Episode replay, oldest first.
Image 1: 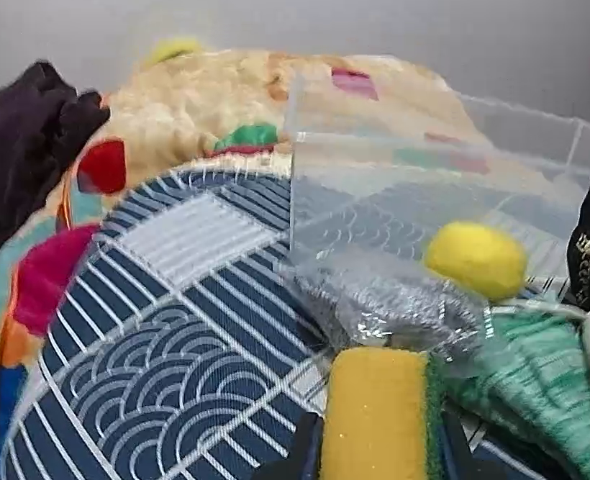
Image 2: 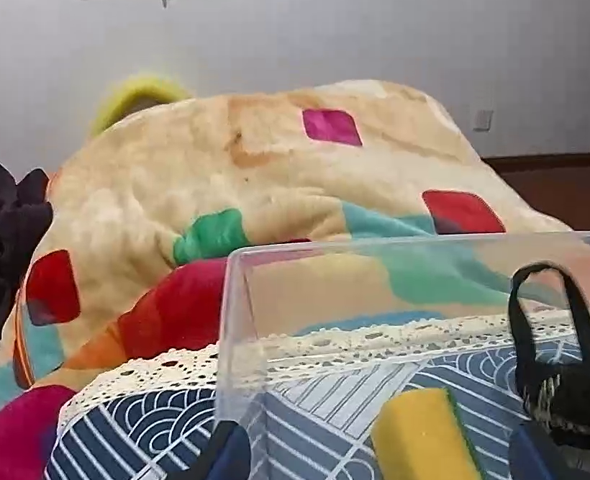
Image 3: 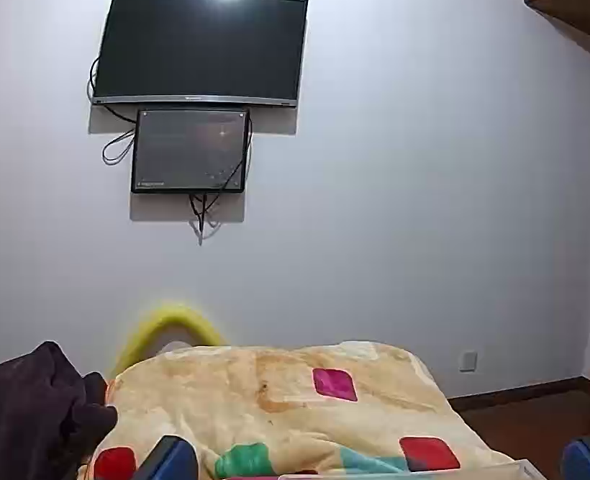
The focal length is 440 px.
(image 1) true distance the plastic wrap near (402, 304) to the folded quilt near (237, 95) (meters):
0.640
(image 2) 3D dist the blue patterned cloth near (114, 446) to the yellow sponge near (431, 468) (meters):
0.162
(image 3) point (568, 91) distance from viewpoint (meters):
1.856
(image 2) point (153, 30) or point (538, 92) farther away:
point (538, 92)
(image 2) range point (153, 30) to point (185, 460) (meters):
1.334
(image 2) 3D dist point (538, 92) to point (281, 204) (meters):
1.685
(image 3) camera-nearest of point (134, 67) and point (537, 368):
point (134, 67)
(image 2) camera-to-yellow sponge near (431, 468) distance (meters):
0.142
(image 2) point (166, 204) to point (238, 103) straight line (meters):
0.230
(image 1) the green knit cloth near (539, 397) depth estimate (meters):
0.139
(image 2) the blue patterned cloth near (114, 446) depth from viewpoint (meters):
0.202
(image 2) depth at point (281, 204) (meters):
0.502
